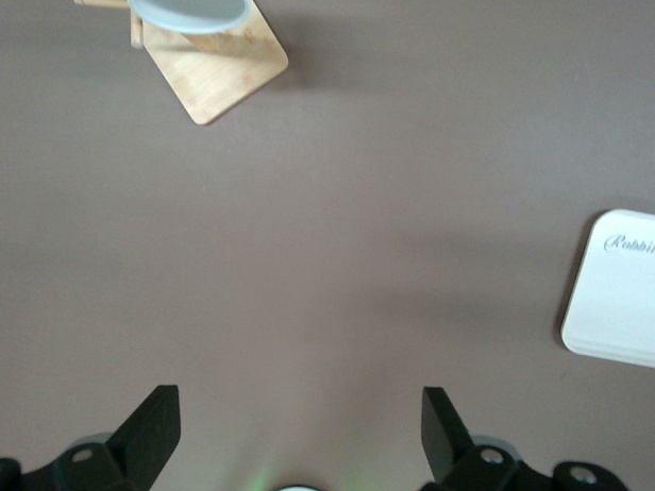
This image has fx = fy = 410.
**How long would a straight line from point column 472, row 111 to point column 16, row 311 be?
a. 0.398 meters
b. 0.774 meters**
b. 0.774 meters

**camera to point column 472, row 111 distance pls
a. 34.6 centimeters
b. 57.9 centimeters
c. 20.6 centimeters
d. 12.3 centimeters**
b. 57.9 centimeters

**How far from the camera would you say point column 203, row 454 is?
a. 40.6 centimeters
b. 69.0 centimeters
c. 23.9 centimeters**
b. 69.0 centimeters

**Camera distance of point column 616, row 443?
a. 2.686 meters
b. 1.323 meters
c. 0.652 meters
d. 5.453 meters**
c. 0.652 meters

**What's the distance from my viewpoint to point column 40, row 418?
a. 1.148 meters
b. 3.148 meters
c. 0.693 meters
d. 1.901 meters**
c. 0.693 meters

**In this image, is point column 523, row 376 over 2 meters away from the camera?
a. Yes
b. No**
b. No

